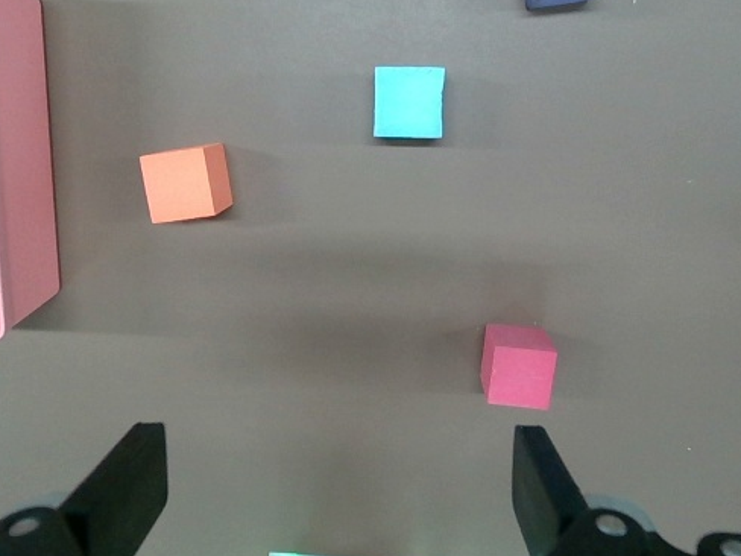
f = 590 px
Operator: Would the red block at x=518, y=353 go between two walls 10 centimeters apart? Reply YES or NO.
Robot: YES
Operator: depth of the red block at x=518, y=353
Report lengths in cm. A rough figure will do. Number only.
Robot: 55
